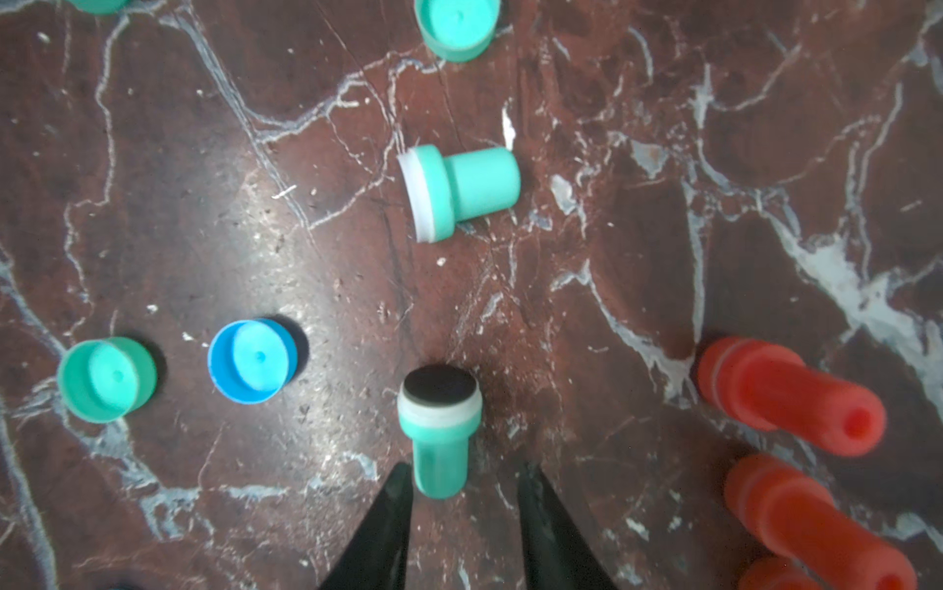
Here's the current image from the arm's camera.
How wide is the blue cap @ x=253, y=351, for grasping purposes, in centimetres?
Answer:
About 2.9 centimetres, judging by the image.
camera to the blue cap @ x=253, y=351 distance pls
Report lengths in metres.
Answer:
Approximately 0.116 metres.
